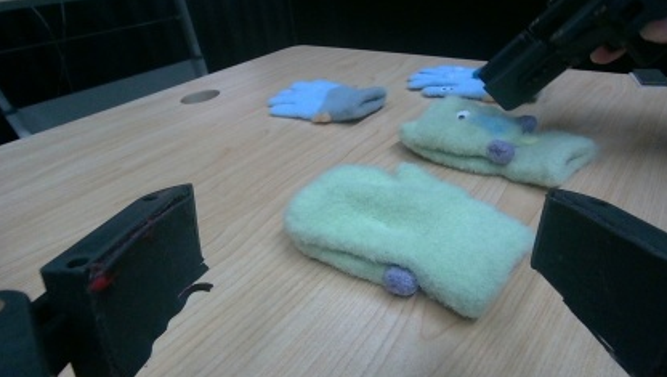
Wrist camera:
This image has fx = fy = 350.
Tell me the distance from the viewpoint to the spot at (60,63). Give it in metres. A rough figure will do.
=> 1.40 metres
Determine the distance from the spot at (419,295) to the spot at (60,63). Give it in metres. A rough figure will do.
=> 1.79 metres
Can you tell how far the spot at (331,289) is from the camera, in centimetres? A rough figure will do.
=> 17 centimetres
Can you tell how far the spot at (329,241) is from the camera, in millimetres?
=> 168 millimetres
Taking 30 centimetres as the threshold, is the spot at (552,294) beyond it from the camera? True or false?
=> false
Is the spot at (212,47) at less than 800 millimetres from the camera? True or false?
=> false
